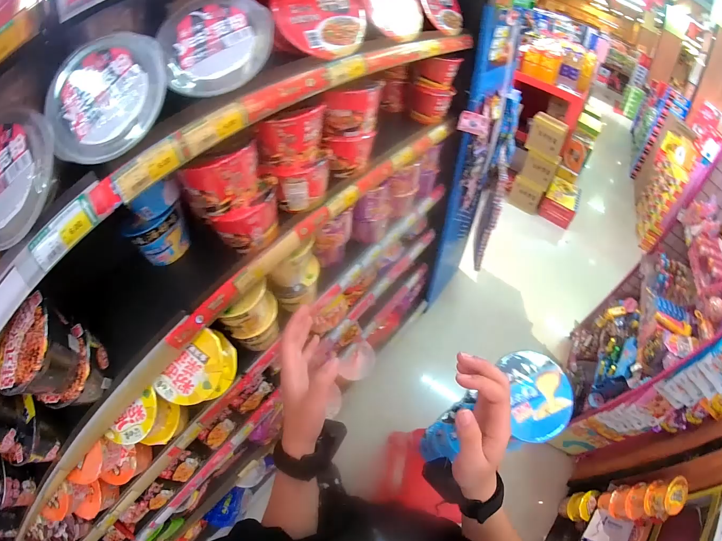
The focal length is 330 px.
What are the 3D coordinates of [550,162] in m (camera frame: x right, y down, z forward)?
(1.280, -0.750, 1.865)

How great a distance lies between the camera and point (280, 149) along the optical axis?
490 millimetres

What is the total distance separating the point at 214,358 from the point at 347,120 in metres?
0.47

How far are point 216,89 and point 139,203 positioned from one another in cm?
25.1

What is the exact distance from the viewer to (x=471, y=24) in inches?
25.56

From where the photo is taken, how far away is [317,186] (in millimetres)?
581

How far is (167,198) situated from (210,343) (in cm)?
25.4

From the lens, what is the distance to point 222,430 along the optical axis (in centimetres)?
76.6

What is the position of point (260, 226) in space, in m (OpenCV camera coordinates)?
(-0.167, -0.073, 0.521)

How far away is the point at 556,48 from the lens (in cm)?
159.0

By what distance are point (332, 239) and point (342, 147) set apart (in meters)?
0.22

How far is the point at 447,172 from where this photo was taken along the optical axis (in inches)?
42.18

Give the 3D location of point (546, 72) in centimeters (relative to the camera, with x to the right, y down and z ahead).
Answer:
(122.6, -136.5, 163.9)

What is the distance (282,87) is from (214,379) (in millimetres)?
462

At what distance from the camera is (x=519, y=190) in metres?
2.18

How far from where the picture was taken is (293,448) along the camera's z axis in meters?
0.30

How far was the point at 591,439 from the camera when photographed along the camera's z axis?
0.97m
